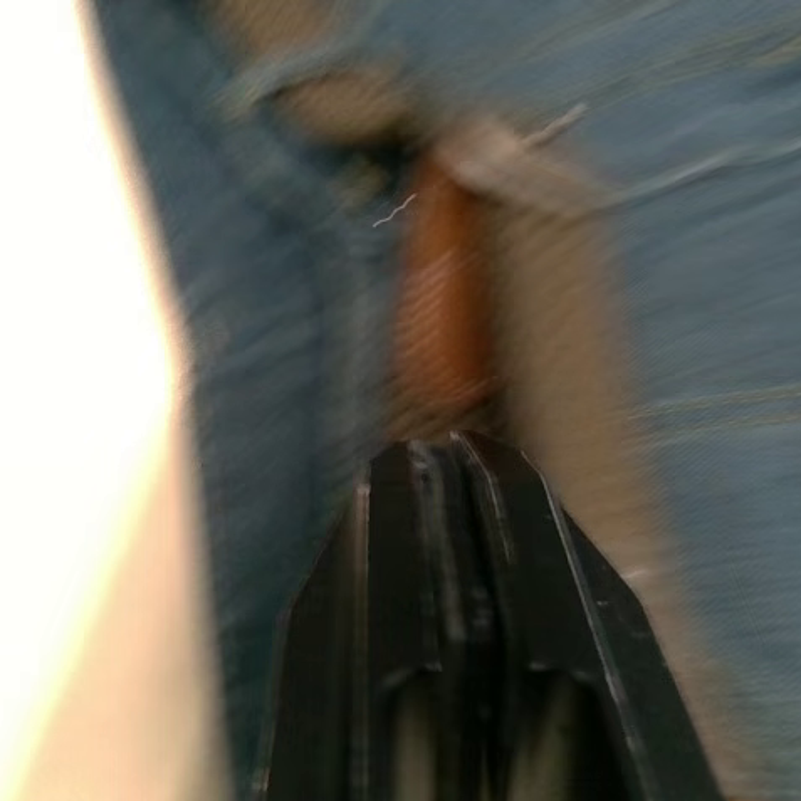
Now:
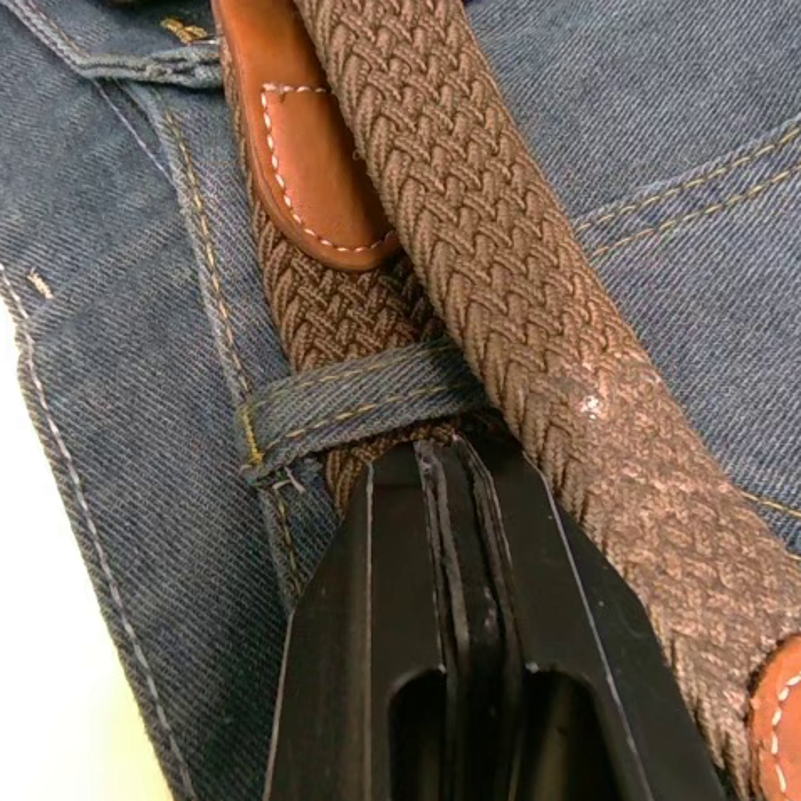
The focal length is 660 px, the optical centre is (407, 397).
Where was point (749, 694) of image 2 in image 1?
out of view
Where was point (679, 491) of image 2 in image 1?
out of view
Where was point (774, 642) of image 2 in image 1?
out of view
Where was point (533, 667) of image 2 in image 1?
on the gripper
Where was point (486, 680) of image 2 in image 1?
on the gripper
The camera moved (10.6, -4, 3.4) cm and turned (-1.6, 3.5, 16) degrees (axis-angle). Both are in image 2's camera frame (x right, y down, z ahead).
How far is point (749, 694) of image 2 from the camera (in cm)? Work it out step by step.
Same point in image 1: out of view, so can't triangulate
Depth by eye ≈ 7.3 cm
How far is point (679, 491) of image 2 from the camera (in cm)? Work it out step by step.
Same point in image 1: out of view, so can't triangulate
Depth by eye ≈ 8.4 cm
